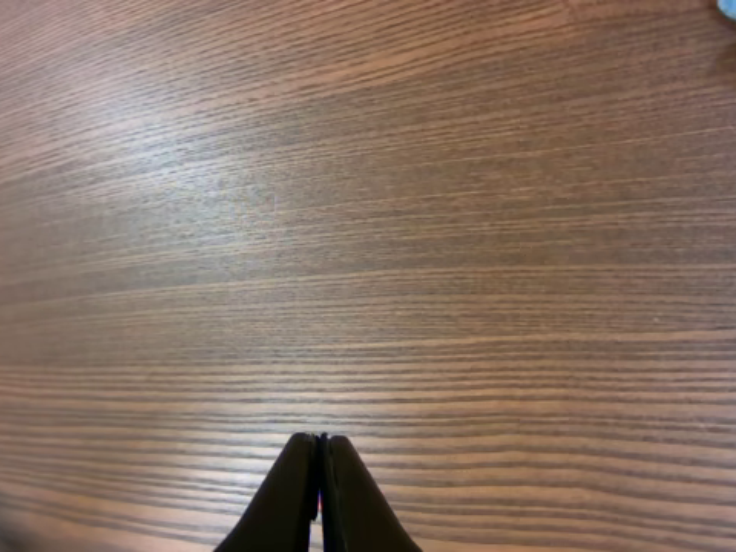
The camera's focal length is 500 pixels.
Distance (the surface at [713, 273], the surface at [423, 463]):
14.7cm
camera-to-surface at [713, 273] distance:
20.1cm
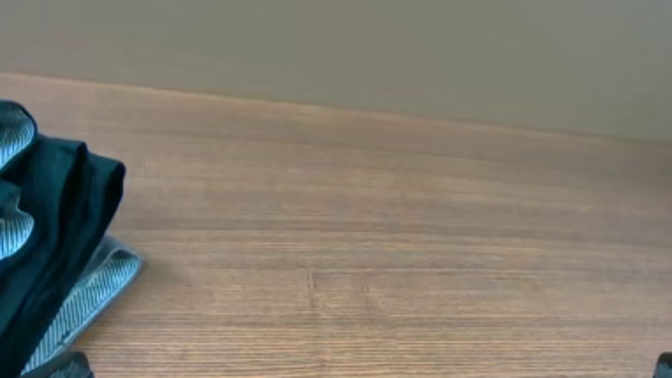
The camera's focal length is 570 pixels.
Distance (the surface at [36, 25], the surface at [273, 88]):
22.5cm
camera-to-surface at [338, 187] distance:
48.5cm
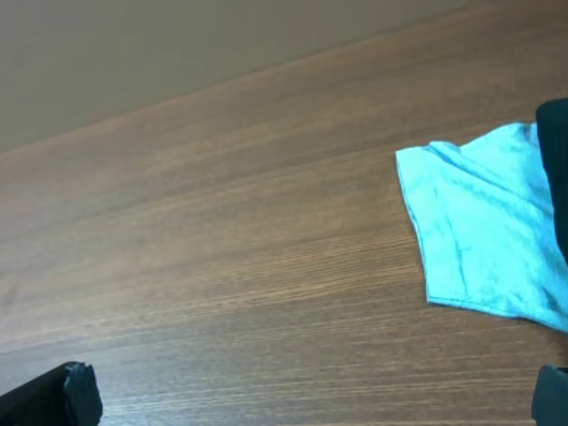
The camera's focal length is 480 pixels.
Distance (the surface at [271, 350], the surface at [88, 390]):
20.2cm
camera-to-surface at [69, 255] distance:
45.6cm
